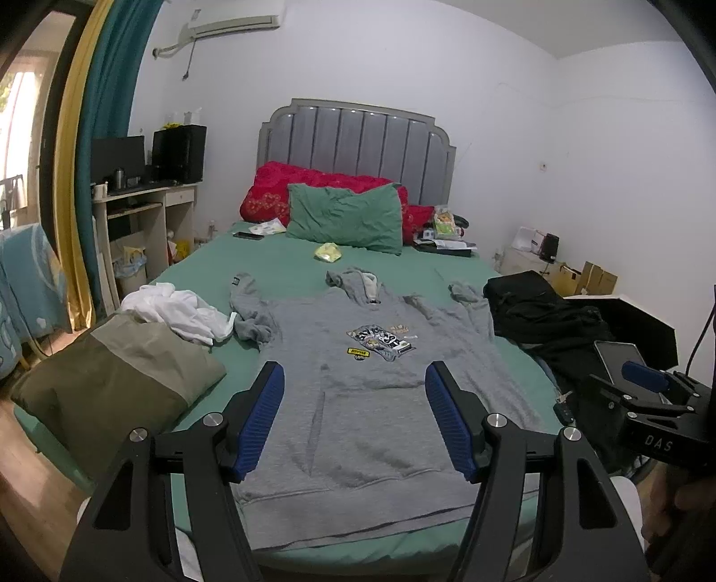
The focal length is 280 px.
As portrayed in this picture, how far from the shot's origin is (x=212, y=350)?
502 mm

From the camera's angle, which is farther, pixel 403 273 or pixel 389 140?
pixel 389 140

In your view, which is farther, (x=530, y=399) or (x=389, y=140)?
(x=389, y=140)

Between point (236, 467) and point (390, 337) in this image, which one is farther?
point (390, 337)

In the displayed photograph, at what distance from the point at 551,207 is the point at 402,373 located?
2482 mm

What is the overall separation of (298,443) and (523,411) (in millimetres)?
399

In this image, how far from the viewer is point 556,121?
1.65m

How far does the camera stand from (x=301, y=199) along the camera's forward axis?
1.40m

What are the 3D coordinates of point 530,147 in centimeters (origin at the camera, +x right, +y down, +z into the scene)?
(152.6, -126.6, 178.5)

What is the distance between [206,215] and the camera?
1.86 metres

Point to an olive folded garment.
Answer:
[108,381]

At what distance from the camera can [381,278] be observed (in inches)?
39.54

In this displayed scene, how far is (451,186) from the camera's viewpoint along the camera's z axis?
193.6 cm

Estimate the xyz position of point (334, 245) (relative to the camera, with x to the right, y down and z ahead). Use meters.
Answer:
(-0.084, -0.203, 1.144)

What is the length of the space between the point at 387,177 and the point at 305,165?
0.59 m

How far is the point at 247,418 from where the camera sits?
77mm

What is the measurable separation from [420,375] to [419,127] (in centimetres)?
180.7

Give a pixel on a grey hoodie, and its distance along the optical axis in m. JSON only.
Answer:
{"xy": [358, 403], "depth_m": 0.431}

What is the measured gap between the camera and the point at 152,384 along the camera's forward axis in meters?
0.32
